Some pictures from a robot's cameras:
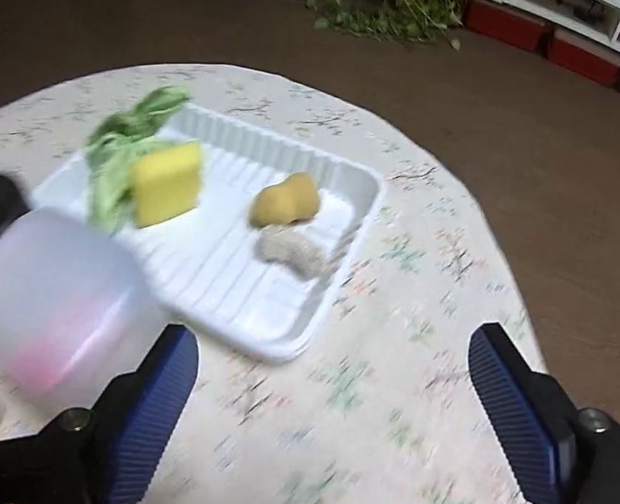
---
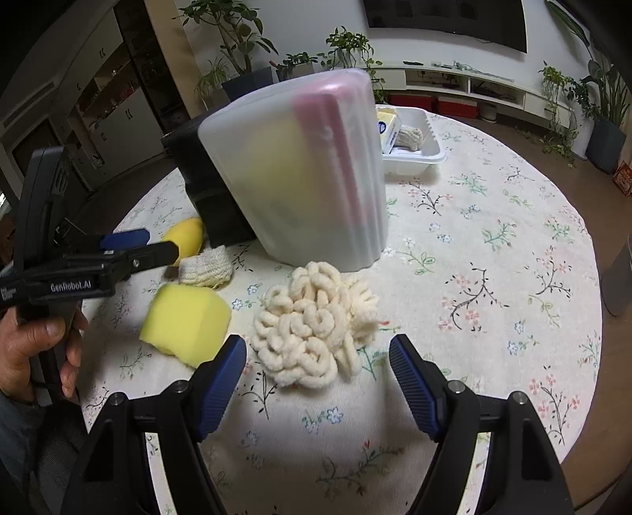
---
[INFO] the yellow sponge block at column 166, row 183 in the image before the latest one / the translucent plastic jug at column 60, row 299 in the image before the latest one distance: 16.9 centimetres
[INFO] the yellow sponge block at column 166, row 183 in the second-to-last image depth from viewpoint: 34.0 centimetres
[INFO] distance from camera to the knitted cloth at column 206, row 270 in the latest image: 17.7 centimetres
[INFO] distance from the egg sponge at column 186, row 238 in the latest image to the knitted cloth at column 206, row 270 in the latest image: 4.4 centimetres
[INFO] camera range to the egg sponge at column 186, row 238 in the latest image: 19.2 centimetres
